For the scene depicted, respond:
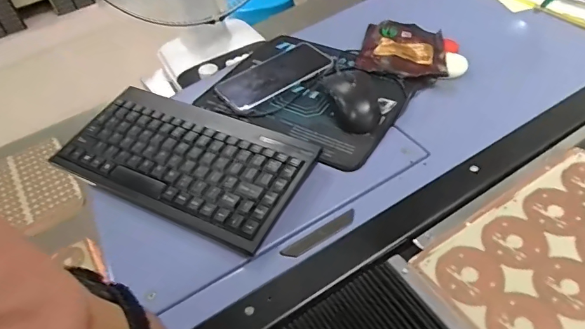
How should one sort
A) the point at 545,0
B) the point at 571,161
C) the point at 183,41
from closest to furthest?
the point at 571,161 → the point at 545,0 → the point at 183,41

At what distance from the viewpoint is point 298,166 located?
449mm

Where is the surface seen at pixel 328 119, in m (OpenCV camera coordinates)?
(0.045, -0.056, 0.535)

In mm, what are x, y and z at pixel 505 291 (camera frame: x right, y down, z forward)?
(185, 110, 359)

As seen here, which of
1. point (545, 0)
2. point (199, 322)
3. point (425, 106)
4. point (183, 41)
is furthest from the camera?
point (183, 41)

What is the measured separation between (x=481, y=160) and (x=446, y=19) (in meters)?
0.315

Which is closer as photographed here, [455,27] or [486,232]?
[486,232]

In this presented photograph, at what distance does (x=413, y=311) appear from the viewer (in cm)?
35.8

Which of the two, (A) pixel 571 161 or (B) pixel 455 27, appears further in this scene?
(B) pixel 455 27

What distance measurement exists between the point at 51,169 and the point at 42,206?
9.1cm

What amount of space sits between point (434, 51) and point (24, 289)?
0.609 m

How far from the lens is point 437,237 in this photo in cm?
40.4

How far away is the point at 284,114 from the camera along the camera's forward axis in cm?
55.2

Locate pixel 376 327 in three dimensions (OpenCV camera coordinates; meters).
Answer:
(0.071, 0.138, 0.353)

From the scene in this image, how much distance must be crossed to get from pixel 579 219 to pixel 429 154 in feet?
0.518

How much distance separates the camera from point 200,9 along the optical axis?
1.103 m

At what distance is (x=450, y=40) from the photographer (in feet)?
2.115

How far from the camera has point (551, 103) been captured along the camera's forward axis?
515 mm

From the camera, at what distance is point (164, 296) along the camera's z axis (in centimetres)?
39.0

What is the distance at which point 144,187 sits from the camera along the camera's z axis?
18.15 inches

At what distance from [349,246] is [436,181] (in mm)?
126

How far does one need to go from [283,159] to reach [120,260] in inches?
7.46

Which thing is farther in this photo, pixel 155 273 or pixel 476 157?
pixel 476 157
